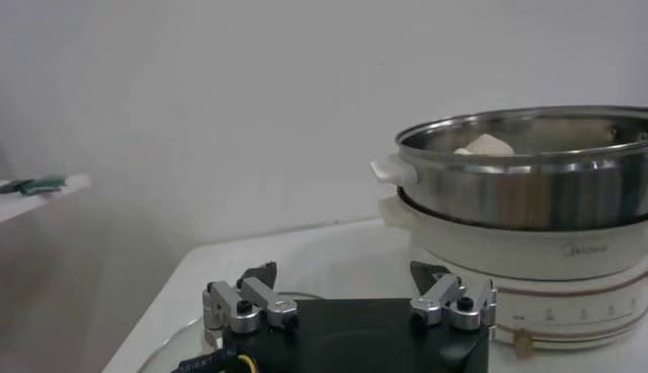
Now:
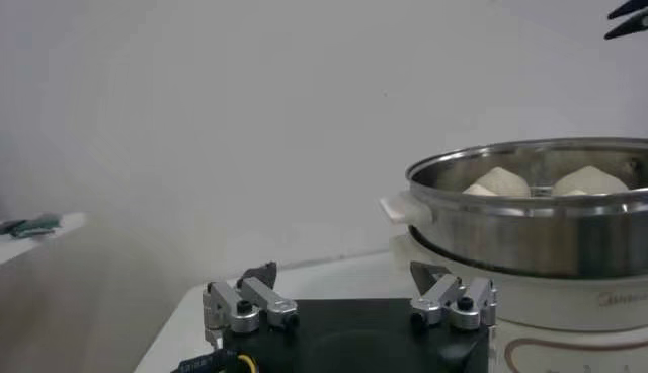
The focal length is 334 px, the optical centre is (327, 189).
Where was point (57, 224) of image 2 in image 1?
[63, 183]
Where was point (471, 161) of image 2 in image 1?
[460, 128]
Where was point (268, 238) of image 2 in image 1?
[265, 203]
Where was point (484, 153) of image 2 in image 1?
[472, 121]
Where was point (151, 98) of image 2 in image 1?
[148, 62]
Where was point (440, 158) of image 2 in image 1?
[430, 125]
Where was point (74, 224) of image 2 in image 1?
[79, 184]
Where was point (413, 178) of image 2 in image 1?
[403, 142]
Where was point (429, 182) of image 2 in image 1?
[420, 147]
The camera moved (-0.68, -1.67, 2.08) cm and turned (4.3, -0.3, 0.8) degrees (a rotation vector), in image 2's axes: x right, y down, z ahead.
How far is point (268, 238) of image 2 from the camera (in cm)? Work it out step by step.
Same point in image 1: (265, 203)
Lens distortion: small
Corrected for the turn = (265, 203) rotated by (-4.3, 0.3, -0.8) degrees = (267, 229)
Shift in y = 229 - 238 = -9 px, too small to triangulate
Depth by eye ≈ 70.6 cm
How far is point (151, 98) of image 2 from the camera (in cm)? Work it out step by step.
Same point in image 1: (148, 62)
Lens distortion: small
Corrected for the turn = (148, 62) rotated by (-4.3, 0.3, -0.8) degrees = (153, 93)
Shift in y = 93 - 98 = -5 px, too small to triangulate
Depth by eye ≈ 62.3 cm
